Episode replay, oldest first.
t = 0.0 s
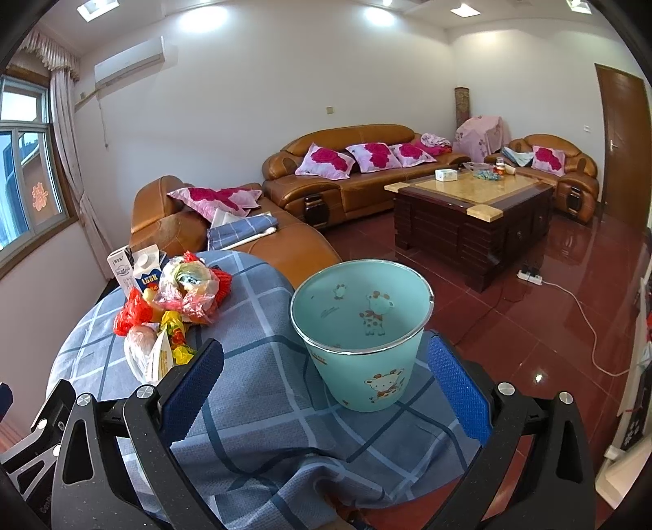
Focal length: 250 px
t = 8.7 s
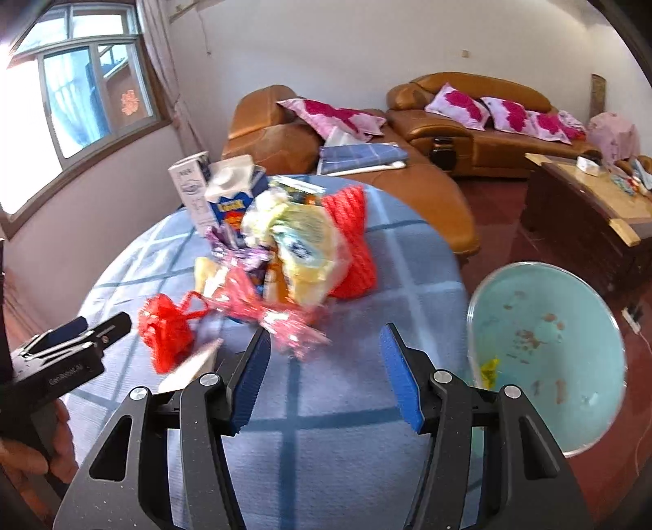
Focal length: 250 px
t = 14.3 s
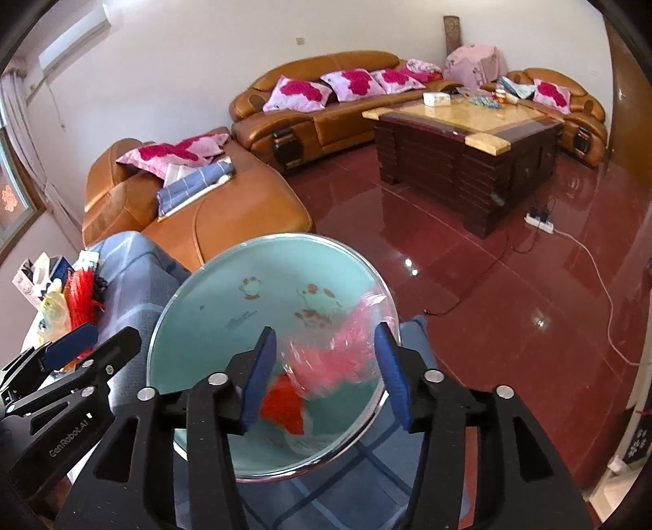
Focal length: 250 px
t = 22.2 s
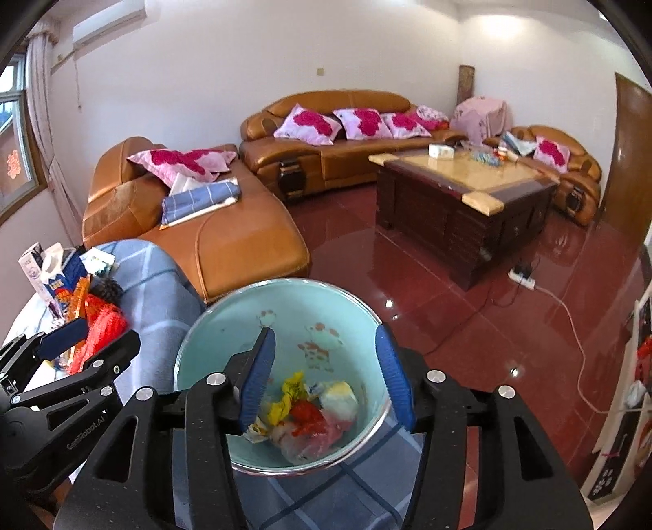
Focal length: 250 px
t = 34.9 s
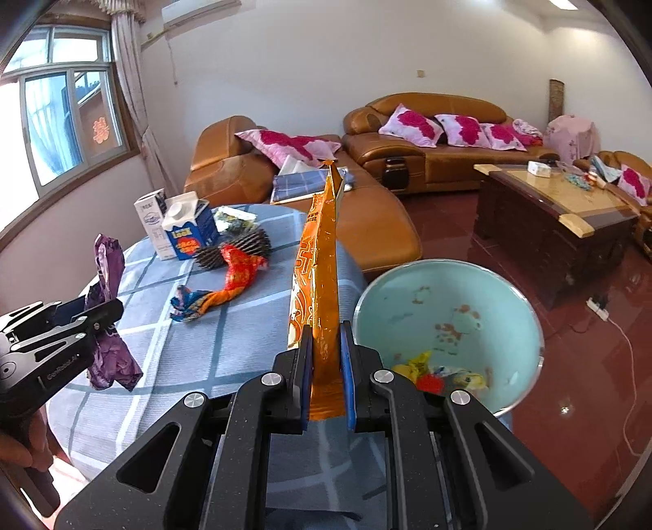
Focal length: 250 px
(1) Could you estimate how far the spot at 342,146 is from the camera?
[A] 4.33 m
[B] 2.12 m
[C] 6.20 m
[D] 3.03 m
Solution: [B] 2.12 m
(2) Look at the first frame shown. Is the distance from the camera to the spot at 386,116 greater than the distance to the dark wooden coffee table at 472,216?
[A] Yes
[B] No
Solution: [A] Yes
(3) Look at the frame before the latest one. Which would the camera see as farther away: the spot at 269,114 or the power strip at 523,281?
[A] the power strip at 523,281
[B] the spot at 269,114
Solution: [B] the spot at 269,114
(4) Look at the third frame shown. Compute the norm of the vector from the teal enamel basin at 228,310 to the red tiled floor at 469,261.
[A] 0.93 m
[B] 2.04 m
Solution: [A] 0.93 m
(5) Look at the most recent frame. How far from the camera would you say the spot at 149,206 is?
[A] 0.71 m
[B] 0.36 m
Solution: [B] 0.36 m
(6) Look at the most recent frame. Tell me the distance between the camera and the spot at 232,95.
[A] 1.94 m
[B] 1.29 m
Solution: [A] 1.94 m
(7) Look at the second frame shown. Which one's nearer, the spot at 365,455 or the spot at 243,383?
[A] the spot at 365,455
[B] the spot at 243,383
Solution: [B] the spot at 243,383
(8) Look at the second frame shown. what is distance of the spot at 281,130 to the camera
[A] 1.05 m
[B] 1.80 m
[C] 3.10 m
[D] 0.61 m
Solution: [A] 1.05 m
